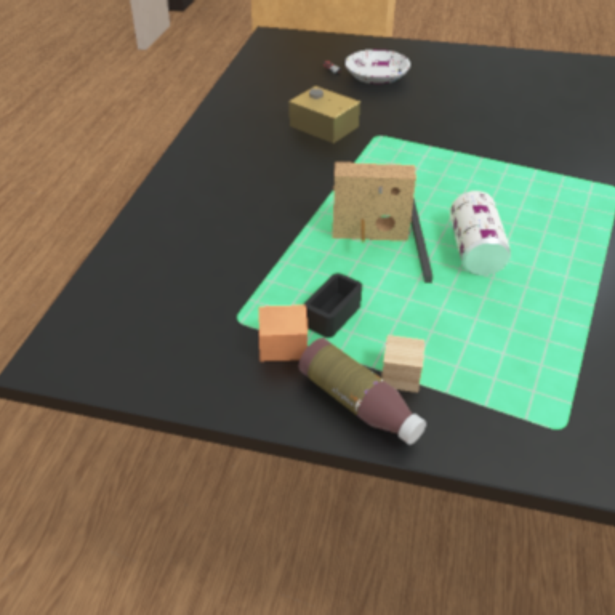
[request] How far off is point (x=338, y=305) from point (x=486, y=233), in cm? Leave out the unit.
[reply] 23.5
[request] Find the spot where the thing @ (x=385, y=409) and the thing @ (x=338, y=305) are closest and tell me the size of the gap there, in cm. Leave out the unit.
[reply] 3.5
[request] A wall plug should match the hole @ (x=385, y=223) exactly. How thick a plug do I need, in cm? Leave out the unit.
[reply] 2.9
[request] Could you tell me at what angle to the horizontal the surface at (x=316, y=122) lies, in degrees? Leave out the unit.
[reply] 90
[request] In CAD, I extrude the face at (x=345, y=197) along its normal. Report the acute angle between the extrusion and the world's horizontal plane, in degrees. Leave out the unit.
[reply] 0
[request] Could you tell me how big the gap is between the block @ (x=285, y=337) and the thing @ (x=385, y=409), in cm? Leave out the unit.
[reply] 1.6
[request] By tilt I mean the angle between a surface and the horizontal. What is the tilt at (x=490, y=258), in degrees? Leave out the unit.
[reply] 90
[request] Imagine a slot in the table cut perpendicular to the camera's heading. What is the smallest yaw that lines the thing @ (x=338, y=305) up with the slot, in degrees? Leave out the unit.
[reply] 56
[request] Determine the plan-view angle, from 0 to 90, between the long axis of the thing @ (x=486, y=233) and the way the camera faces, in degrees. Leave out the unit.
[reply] 0
